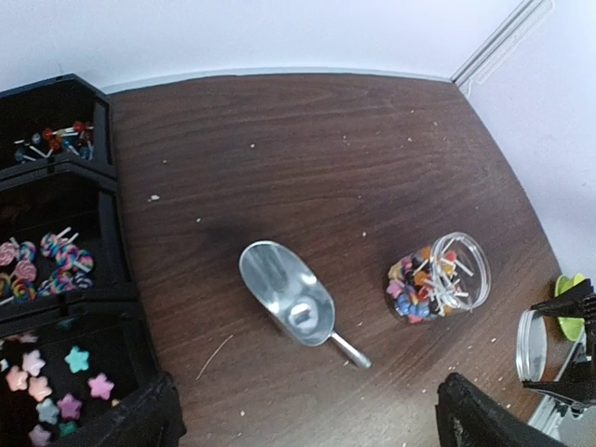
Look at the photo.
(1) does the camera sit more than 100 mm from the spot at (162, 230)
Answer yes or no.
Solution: yes
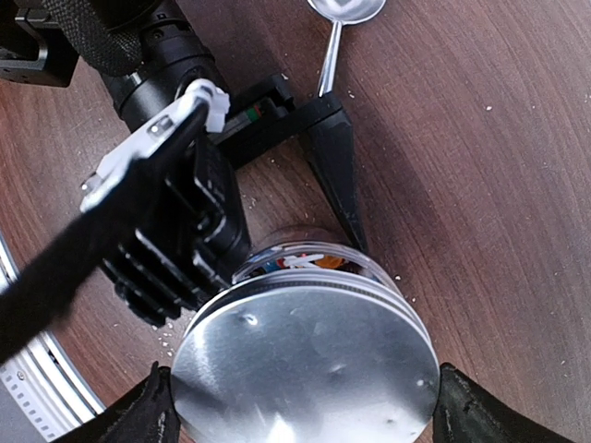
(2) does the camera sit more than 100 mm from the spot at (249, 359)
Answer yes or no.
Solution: no
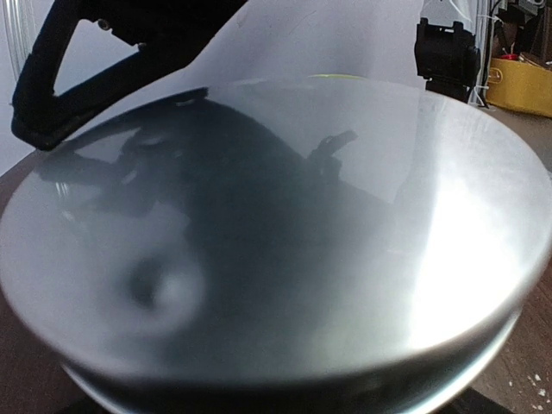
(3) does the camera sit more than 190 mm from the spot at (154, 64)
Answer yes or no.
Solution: no
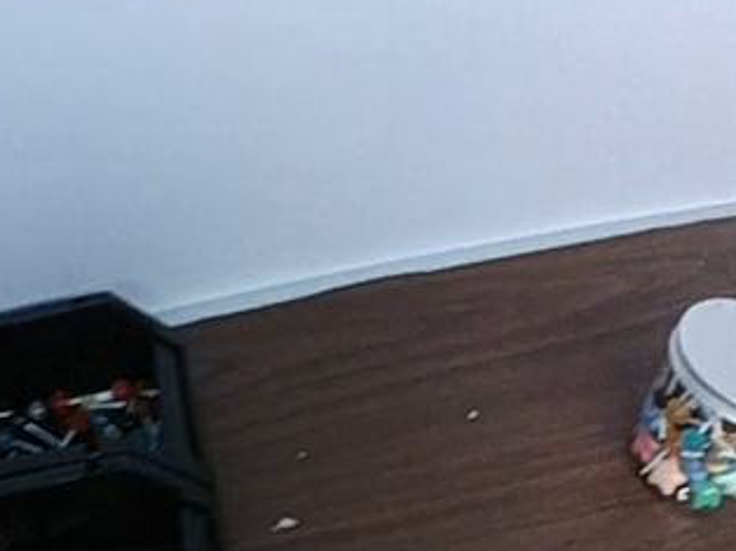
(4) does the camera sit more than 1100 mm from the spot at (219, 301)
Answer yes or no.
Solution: no
